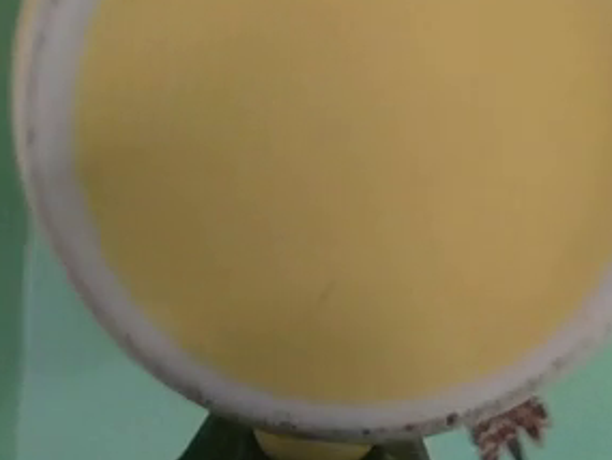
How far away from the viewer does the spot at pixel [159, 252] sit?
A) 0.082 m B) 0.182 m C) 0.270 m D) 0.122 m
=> A)
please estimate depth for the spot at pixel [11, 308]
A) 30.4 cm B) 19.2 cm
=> B)
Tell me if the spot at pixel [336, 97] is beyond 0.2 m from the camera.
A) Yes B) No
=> B)
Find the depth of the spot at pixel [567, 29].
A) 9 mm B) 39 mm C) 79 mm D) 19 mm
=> C)
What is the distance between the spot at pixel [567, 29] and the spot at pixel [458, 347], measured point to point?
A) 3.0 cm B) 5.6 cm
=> A)
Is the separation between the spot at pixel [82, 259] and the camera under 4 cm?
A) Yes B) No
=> B)
